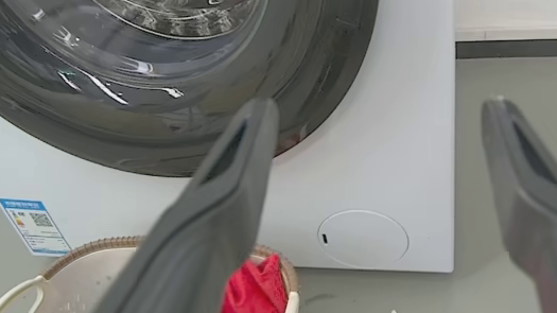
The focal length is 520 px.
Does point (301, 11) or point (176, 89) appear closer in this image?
point (301, 11)

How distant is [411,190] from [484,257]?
0.206 meters

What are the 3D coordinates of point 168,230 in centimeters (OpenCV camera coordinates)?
(-1.6, 1.1, 8.4)

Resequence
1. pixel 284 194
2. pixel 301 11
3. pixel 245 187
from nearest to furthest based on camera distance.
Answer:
pixel 245 187 < pixel 301 11 < pixel 284 194

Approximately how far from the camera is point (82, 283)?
67.3 cm

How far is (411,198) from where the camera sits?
1.963ft

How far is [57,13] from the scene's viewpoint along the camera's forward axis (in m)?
0.594

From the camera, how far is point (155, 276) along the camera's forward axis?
0.078 meters

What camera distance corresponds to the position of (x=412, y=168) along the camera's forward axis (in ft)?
1.859

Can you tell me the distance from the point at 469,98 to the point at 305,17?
2.110ft

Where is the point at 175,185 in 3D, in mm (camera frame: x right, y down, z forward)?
(-122, 31, 670)

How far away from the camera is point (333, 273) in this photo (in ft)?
2.456

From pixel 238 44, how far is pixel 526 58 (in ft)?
2.553

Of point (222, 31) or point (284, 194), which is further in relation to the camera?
point (284, 194)

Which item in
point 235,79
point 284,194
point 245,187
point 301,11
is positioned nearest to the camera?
point 245,187

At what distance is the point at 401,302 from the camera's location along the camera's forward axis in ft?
2.258

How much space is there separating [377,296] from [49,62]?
480mm

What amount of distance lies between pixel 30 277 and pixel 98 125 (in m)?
0.375

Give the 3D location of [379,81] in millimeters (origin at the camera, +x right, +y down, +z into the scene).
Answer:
(97, -74, 502)

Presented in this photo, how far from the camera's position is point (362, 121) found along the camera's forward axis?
540mm

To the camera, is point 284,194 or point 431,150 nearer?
point 431,150

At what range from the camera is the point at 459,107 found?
97.2 centimetres

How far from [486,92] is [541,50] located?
0.603 ft
